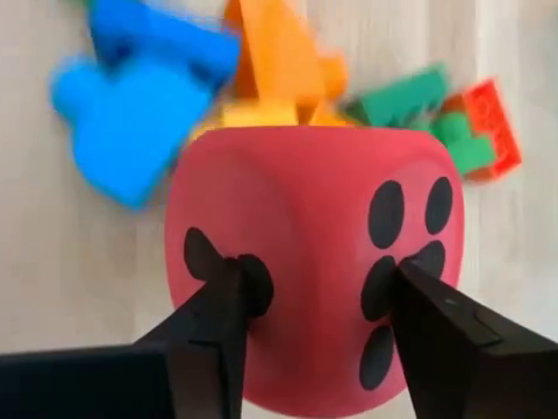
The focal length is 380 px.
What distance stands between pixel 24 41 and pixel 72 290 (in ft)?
0.39

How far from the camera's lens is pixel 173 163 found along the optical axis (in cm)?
18.3

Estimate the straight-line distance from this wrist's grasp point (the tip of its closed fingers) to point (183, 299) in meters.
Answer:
0.04

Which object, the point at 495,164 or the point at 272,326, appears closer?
the point at 272,326

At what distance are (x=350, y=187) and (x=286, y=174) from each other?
1.5cm

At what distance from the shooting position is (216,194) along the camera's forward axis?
0.10 metres

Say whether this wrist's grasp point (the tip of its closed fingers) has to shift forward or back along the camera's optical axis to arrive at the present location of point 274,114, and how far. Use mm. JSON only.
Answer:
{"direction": "forward", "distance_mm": 76}

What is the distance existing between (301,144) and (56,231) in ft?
0.47

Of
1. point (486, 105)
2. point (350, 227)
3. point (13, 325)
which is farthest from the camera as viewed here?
point (486, 105)

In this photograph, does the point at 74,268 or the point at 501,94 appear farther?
the point at 501,94

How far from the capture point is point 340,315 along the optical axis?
9.1 cm

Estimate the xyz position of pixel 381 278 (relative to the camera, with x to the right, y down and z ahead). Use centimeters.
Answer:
(2.6, 1.8, 9.6)

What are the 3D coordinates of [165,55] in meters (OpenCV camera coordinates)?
(-0.050, -0.068, 0.166)

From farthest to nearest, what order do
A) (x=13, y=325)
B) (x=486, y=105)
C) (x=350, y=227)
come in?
(x=486, y=105), (x=13, y=325), (x=350, y=227)

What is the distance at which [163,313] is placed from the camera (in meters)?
0.19

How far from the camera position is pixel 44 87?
0.18m

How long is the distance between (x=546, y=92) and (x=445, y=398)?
1.101ft

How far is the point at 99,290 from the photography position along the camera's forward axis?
7.20 inches

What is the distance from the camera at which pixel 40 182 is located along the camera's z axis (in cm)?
17.5

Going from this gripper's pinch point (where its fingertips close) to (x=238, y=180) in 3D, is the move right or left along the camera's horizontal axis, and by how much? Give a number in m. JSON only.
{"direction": "left", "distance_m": 0.022}

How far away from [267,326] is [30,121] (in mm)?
154

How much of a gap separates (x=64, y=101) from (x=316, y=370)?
14.9 centimetres

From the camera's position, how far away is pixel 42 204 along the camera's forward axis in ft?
0.57

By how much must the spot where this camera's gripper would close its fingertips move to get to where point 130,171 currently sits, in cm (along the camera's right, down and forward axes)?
(-7.4, -3.5, 5.2)

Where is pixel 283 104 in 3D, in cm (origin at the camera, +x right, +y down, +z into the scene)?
(0.2, -5.2, 18.7)

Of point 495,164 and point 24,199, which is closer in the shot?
point 24,199

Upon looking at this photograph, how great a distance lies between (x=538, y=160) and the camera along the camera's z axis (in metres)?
0.30
